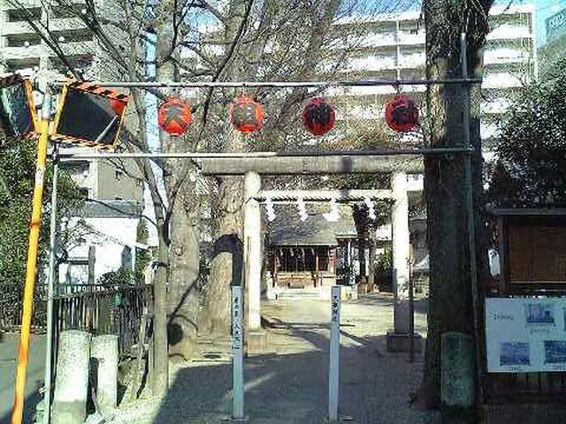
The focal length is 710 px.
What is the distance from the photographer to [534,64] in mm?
16922

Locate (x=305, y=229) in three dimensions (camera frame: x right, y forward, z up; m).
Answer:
(1.40, 43.88, -1.07)

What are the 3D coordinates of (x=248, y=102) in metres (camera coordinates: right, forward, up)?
(-0.42, 8.71, 1.35)

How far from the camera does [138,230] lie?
3619cm

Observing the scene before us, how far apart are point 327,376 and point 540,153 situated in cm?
546

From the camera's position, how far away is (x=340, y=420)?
8289 millimetres

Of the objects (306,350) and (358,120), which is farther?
(358,120)

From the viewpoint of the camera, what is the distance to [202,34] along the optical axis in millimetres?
16062

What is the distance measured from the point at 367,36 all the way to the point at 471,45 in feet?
33.7

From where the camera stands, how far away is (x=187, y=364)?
12.7m

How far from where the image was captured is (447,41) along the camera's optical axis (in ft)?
28.8

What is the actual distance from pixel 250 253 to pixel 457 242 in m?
7.53

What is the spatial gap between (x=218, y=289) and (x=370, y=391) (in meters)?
7.71

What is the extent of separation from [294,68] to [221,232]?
14.3 feet

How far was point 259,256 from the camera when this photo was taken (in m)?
15.9

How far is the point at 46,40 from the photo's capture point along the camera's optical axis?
9391mm

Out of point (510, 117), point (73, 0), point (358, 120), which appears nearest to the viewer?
point (73, 0)

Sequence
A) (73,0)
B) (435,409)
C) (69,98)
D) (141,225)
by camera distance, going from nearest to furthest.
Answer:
1. (69,98)
2. (435,409)
3. (73,0)
4. (141,225)

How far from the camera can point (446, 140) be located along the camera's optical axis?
8812 millimetres

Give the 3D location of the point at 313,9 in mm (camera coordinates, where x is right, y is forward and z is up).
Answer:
(655, 15211, 4359)

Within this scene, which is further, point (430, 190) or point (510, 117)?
point (510, 117)

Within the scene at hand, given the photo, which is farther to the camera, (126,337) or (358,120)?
(358,120)

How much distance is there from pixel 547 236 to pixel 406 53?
149 feet
